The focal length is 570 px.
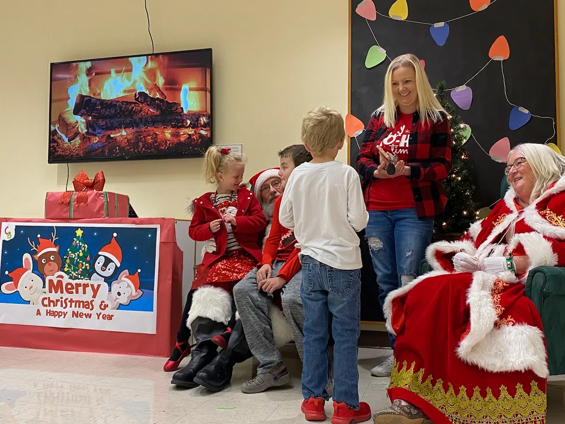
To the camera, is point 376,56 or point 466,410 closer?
point 466,410

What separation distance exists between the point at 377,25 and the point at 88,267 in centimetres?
233

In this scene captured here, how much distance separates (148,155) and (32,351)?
144 cm

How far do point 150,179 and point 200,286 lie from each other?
1408mm

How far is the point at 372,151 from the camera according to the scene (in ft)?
9.09

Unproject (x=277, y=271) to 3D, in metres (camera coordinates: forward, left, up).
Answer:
(2.67, 0.02, -0.28)

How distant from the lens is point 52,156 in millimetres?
4162

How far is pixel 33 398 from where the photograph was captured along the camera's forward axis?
240 cm

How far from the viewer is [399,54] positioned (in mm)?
3551

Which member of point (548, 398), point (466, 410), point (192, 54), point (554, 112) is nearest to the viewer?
point (466, 410)

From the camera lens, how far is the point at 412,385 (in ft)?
6.37

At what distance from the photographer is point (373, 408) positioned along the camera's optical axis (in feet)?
7.39

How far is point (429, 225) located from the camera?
8.62ft

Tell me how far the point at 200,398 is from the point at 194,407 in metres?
0.12

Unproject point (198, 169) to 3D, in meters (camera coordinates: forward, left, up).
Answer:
(3.95, 0.59, 0.30)

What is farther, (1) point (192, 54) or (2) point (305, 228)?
(1) point (192, 54)

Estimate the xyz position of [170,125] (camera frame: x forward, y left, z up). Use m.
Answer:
(3.93, 0.78, 0.60)

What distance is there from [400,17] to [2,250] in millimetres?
2874

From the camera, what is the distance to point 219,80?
12.9 ft

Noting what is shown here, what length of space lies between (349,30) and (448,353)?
7.93 feet

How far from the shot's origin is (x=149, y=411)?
7.32 ft

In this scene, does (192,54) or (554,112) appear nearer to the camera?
(554,112)

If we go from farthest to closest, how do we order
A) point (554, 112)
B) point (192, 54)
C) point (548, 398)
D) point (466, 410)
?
point (192, 54), point (554, 112), point (548, 398), point (466, 410)
